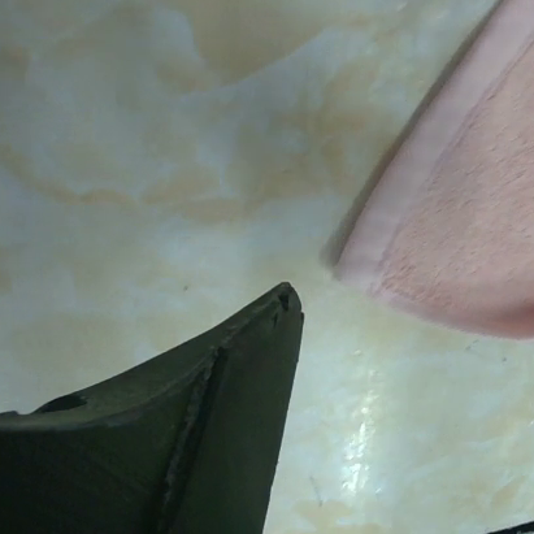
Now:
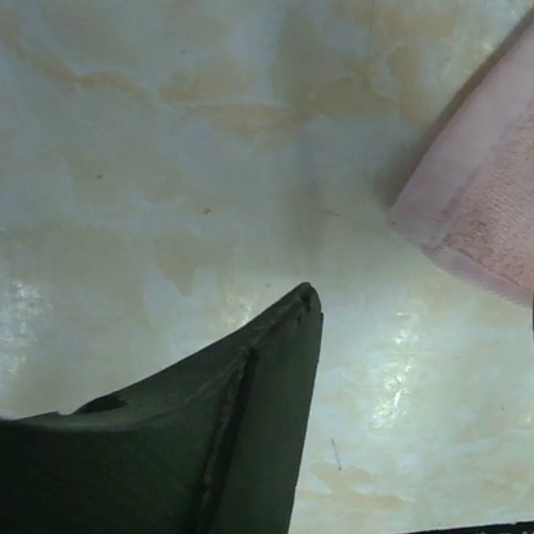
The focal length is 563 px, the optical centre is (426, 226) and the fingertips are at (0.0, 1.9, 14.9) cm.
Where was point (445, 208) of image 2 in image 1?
[379, 259]
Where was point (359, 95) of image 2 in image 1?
[299, 181]
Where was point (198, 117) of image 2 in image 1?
[173, 214]
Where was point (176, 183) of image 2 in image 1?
[158, 269]
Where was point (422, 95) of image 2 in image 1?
[349, 174]
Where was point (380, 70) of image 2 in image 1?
[313, 160]
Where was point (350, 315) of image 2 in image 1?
[314, 359]
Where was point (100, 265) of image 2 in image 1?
[98, 346]
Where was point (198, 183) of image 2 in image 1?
[177, 267]
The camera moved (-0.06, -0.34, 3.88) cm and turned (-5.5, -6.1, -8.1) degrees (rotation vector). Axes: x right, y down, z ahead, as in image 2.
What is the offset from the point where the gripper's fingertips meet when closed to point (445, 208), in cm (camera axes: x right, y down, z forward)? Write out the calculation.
In image 1: (379, 259)
Lens distortion: small
With the camera's turn undone = (379, 259) rotated by (5.5, 6.1, 8.1) degrees = (439, 202)
Shift in x = 439 − 445 = -6 px, too small to triangulate
Depth ≈ 15.9 cm
Right of the camera = (x − centre x) × depth ÷ focal length = (445 − 426) × 15.9 ÷ 563 = 0.5 cm
Down from the camera = (y − centre y) × depth ÷ focal length = (208 − 226) × 15.9 ÷ 563 = -0.5 cm
Offset = (right, down, depth) − fingertips = (0.5, -0.5, 15.9) − (0.0, 1.9, 14.9) = (0.5, -2.4, 1.0) cm
Between the fingers? no
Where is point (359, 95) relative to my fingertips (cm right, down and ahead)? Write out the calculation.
In image 1: (299, 181)
Lens distortion: small
With the camera's turn undone = (299, 181) rotated by (5.5, 6.1, 8.1) degrees = (371, 114)
Shift in y = 114 − 95 = 19 px
Pixels from centre = 114 − 226 = -112 px
Depth = (focal length × move down − pixels from centre × move ahead) ÷ shift = (563 × (-0.34) − (-112) × 3.88) ÷ 19 = (-191.42 − (-434.56)) ÷ 19 = 243.14 ÷ 19 = 12.8 cm
Right of the camera = (x − centre x) × depth ÷ focal length = (359 − 426) × 12.8 ÷ 563 = -1.5 cm
Down from the camera = (y − centre y) × depth ÷ focal length = (95 − 226) × 12.8 ÷ 563 = -3.0 cm
Offset = (right, down, depth) − fingertips = (-1.5, -3.0, 12.8) − (0.0, 1.9, 14.9) = (-1.5, -4.9, -2.1) cm
Between the fingers? no
